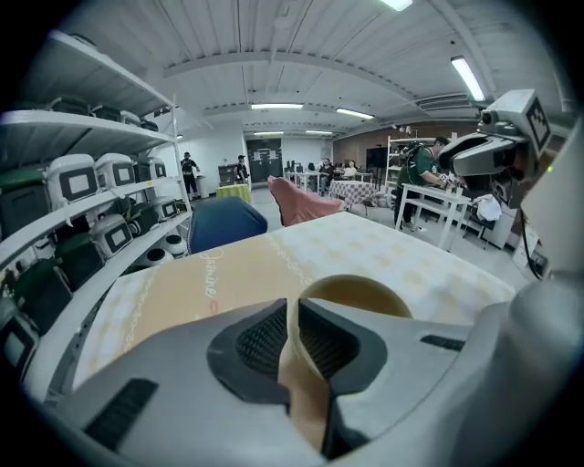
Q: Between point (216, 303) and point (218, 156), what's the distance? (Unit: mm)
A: 5386
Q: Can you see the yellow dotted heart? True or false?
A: false
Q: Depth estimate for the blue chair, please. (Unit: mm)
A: 693
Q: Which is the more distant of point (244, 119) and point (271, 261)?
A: point (244, 119)
